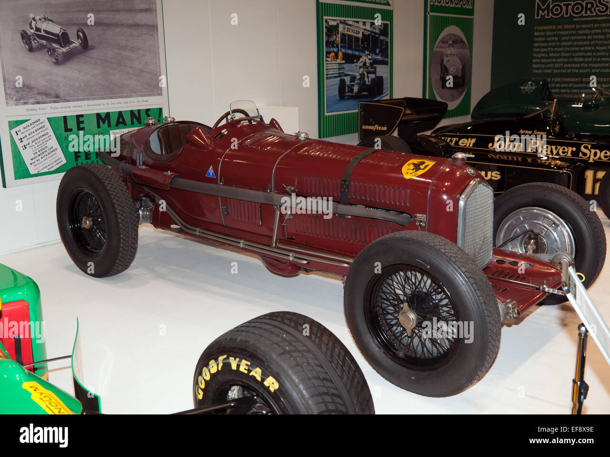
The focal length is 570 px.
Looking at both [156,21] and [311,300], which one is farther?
[156,21]

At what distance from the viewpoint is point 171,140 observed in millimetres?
5340

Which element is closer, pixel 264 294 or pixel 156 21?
pixel 264 294

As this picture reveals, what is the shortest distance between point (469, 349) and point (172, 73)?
5.62m

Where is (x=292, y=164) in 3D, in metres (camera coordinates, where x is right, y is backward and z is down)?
(-0.09, -4.17, -0.47)

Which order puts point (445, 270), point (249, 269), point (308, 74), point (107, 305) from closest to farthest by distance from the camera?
point (445, 270), point (107, 305), point (249, 269), point (308, 74)

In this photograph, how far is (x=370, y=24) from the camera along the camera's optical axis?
10.3 m

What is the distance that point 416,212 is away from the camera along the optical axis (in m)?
3.58

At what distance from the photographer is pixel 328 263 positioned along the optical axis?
3.90 metres

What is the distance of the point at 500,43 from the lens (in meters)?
14.1

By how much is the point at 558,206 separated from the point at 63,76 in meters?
5.01

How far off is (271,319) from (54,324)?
262cm

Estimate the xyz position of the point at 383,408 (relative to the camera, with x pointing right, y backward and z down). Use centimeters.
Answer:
(41, -297, 93)

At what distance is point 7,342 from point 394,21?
1028 centimetres

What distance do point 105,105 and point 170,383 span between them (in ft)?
14.0

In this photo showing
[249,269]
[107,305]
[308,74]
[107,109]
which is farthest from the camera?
[308,74]

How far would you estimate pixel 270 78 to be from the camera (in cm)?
860

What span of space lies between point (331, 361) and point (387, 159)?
223 cm

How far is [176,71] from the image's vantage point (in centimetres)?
724

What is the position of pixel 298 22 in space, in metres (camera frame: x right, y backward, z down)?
(-0.10, -8.89, -3.19)

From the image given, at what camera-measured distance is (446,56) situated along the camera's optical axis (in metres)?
12.8

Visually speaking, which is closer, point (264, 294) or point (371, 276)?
point (371, 276)

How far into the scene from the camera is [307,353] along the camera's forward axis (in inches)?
72.9
